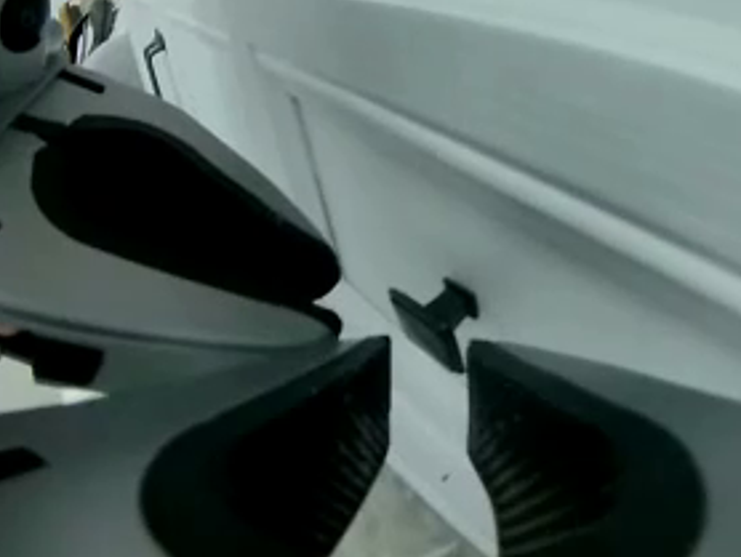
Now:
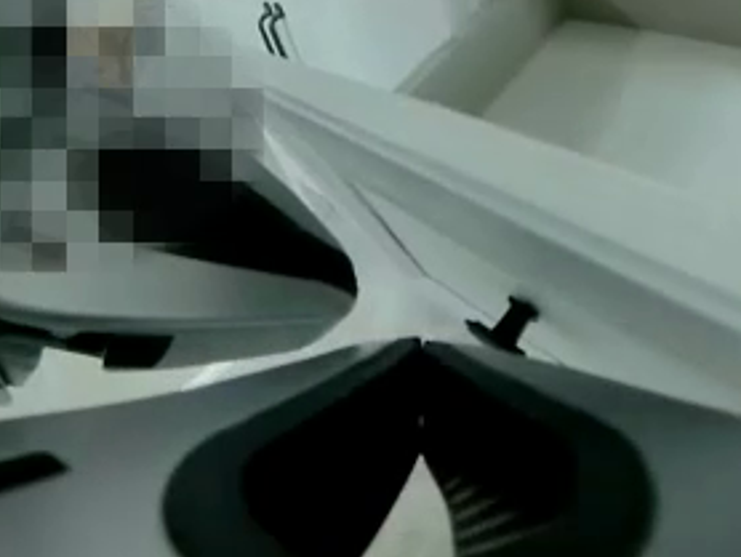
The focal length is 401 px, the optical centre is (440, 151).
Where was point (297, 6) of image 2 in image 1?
[176, 42]
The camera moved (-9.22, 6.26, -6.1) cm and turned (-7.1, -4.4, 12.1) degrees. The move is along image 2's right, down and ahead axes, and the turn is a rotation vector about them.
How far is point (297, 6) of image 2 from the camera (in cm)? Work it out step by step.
Match in image 1: (176, 42)
Lens distortion: too large to triangulate
Estimated depth ≈ 40.7 cm
